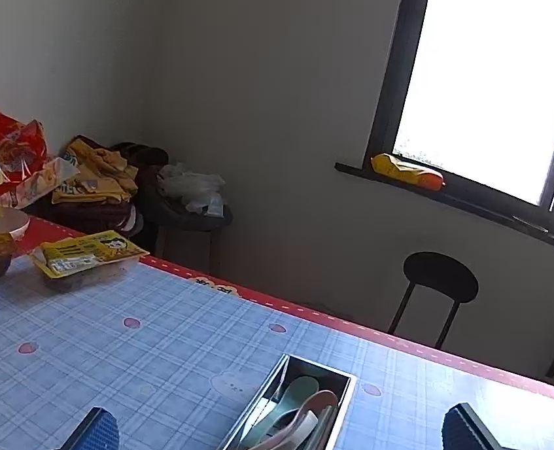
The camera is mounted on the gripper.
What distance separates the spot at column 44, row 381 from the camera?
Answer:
approx. 38.3 centimetres
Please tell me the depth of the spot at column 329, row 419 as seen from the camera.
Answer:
approx. 40.9 centimetres
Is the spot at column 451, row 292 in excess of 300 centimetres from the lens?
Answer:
no
